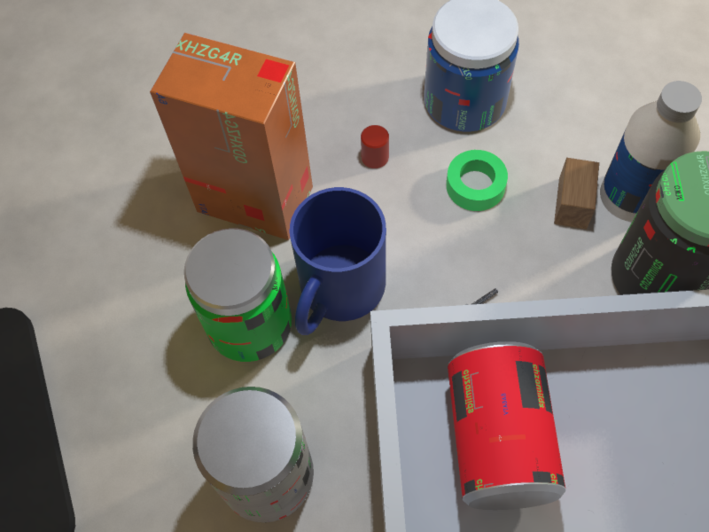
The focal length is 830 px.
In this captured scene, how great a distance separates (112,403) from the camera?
2.230 ft

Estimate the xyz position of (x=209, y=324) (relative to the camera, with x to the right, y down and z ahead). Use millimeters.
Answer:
(-110, 45, 629)

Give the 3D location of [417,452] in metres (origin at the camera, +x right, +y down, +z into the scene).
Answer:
(0.050, 0.147, 0.651)

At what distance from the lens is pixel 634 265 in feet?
2.17

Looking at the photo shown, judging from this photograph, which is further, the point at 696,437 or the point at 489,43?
the point at 489,43

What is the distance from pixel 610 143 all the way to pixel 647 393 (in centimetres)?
24.6

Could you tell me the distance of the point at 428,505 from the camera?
2.074 feet

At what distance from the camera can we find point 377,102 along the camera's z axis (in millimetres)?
810

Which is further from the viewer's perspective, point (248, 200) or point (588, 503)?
point (248, 200)

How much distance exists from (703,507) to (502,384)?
187 mm

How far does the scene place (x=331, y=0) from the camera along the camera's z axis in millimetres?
872

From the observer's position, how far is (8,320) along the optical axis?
0.70 metres

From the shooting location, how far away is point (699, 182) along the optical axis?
596mm

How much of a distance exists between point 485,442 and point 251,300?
19.5cm

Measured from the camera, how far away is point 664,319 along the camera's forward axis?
64.1cm

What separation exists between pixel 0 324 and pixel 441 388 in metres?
0.38

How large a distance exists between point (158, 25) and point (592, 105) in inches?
17.73

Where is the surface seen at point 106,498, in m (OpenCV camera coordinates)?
(-0.193, 0.181, 0.645)

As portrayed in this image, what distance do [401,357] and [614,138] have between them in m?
0.30

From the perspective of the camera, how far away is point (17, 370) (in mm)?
685

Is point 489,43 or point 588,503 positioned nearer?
point 588,503
